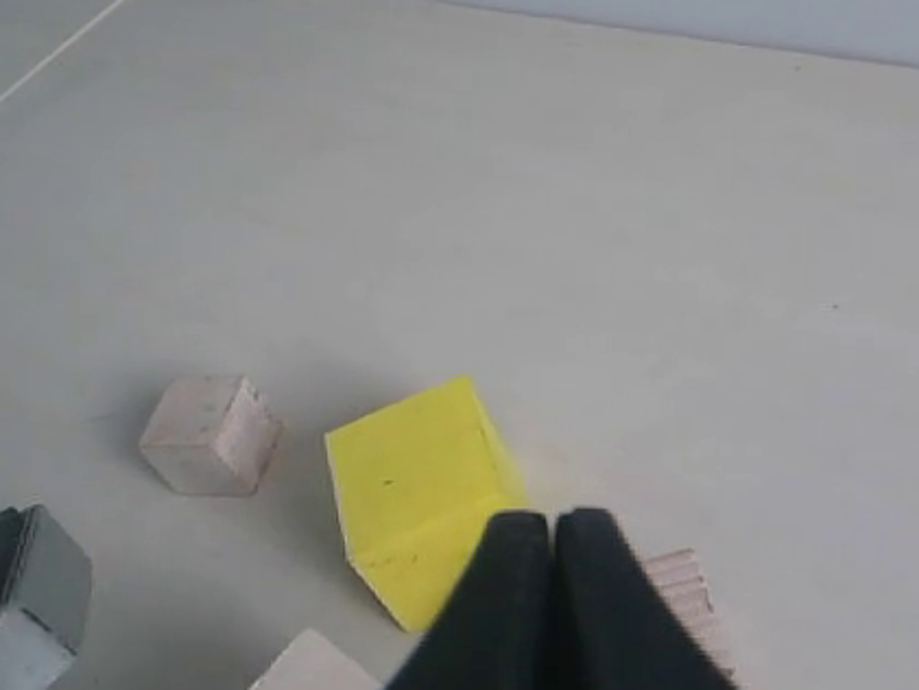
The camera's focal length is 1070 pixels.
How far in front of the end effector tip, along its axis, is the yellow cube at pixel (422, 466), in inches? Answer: 9.7
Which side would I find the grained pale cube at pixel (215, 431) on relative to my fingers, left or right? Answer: left
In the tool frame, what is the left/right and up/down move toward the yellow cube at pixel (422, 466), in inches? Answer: 1.6 to the left, 4.9 down
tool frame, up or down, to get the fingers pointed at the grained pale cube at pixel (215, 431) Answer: down
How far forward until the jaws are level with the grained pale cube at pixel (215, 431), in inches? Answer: 12.7
